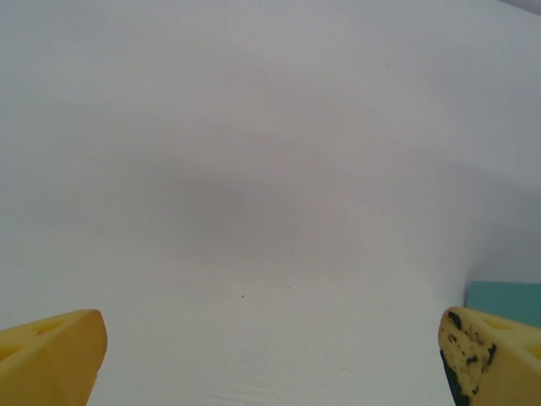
What distance separates the box at column 507, row 296 from the point at column 488, row 145? Roughly is fine.
16 cm
50 cm — is the box at column 507, row 296 closer than that to the camera? Write 1 for yes and 0 for no.
1
Along the viewing direction, how far away is the point at column 223, row 257? Roughly is fine.
23 cm
How far off is the point at column 488, row 145 from whoever took this picture? Roughly is fine.
33 cm
i need the depth for the point at column 177, row 52
Roughly is fine.
29 cm
